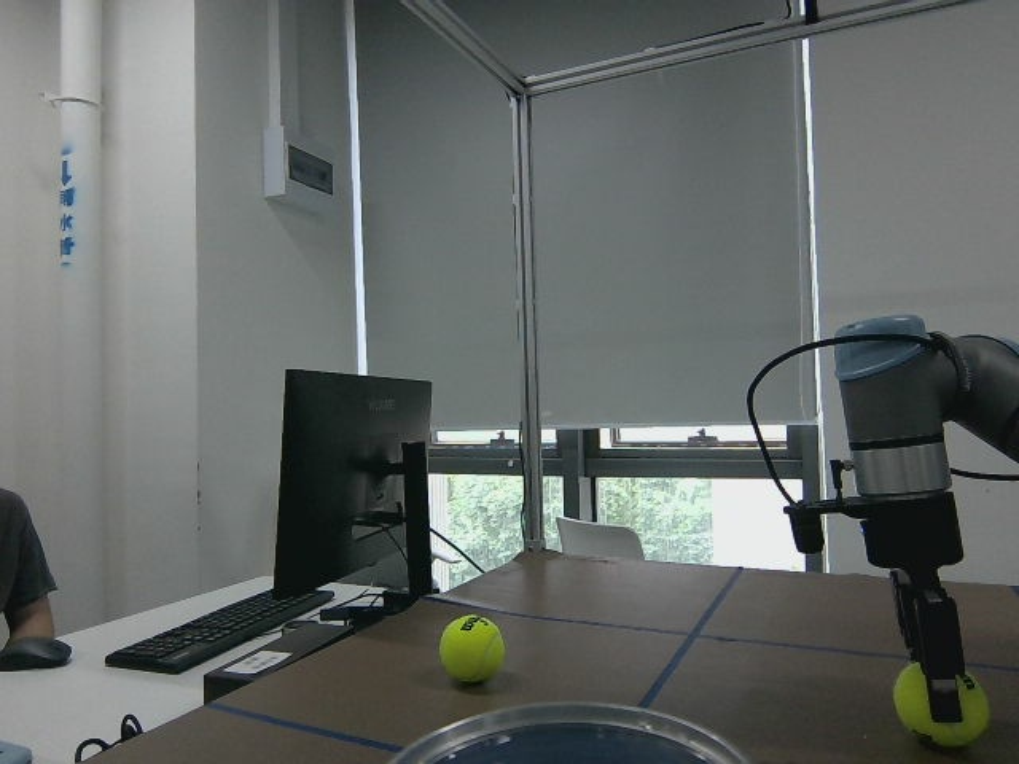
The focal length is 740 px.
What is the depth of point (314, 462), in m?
1.065
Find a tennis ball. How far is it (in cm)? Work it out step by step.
Pixel: (472, 648)
Edge pixels: (472, 615), (472, 682)
Apparent size = 682 - 615 = 67 px
Real size ≈ 6.6 cm
Distance = focal length × real size / apparent size = 740 × 6.6 / 67 = 72.9 cm
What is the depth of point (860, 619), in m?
0.954
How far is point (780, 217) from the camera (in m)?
2.480
